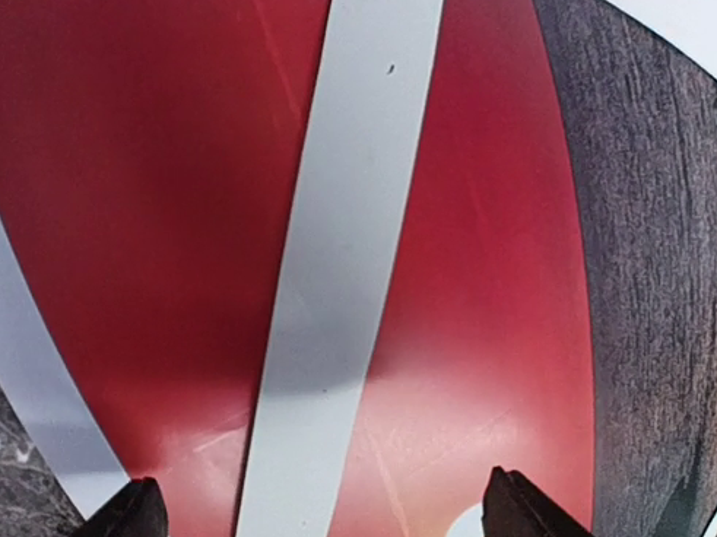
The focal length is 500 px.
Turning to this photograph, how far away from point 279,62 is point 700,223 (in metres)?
0.155

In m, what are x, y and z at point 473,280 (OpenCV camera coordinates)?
(0.029, 0.003, 0.122)

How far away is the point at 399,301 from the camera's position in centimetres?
11.6

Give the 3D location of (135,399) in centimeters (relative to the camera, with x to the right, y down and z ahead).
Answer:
(-4.8, 2.9, 10.0)

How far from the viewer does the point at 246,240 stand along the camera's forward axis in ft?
0.329

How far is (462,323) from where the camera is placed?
0.124 meters

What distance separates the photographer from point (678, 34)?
0.437ft

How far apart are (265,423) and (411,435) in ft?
0.129

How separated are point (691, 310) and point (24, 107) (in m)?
0.215

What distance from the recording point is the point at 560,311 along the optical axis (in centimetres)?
13.5

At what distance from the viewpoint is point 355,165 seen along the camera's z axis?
104mm

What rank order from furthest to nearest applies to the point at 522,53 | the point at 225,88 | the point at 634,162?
1. the point at 634,162
2. the point at 522,53
3. the point at 225,88

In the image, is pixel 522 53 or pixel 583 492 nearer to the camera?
pixel 522 53

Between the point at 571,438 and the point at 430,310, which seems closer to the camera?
the point at 430,310

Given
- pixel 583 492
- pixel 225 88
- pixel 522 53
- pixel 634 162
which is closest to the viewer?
pixel 225 88

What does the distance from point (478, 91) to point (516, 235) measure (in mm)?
37

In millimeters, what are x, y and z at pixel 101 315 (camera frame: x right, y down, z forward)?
(-53, 10, 93)

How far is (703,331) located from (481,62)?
0.146m

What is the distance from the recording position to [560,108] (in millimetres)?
121

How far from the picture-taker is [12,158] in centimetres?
8.0

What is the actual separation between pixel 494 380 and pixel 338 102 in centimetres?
8.3

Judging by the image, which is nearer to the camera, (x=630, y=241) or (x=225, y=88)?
(x=225, y=88)

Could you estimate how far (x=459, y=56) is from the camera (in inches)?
4.24
